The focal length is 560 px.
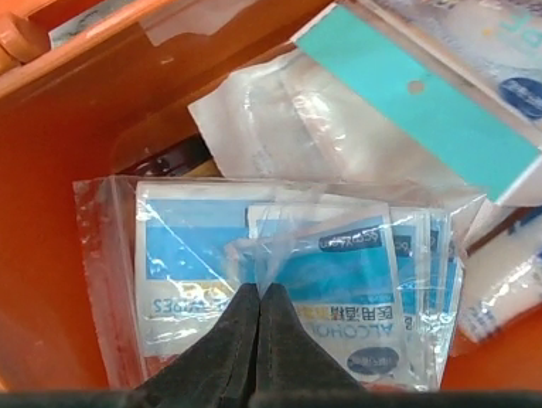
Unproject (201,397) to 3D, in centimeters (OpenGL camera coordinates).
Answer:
(-1.0, -2.7, -7.6)

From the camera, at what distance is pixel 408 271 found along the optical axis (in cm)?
14.5

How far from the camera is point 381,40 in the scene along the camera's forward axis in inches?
6.50

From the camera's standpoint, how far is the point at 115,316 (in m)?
0.16

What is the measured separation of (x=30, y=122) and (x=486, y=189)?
0.380 feet

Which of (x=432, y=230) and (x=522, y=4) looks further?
(x=522, y=4)

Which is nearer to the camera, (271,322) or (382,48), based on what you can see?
(271,322)

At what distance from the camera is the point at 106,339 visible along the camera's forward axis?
15.9 centimetres

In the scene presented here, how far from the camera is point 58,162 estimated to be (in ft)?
0.55

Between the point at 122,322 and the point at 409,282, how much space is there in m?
0.08

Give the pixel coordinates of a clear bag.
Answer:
(396,106)

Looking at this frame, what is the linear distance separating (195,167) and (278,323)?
0.10 m

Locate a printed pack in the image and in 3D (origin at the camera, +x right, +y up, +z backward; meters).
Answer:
(531, 0), at (0.079, 0.062, -0.168)

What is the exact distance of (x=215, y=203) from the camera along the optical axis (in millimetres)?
152

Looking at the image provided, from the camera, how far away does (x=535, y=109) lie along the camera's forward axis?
0.15m

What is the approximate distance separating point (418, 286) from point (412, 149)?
4.5 cm

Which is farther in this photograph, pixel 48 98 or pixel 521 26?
pixel 521 26

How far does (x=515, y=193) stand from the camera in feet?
0.49

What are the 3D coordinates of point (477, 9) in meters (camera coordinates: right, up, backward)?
(0.062, 0.059, -0.167)
